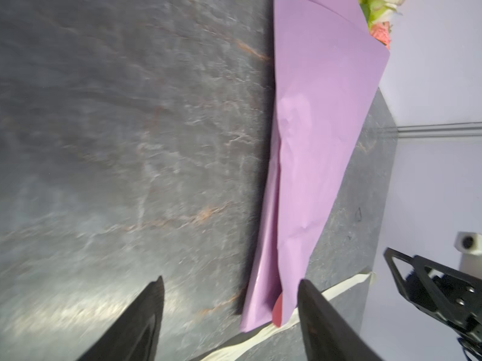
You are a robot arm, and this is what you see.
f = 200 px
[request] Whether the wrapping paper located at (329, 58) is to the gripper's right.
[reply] Yes.
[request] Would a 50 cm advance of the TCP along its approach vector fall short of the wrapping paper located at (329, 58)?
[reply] No.
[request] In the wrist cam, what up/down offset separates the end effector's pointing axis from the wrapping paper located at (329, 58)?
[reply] You need 9.8 cm up.
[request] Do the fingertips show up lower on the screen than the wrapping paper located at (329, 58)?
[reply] Yes.
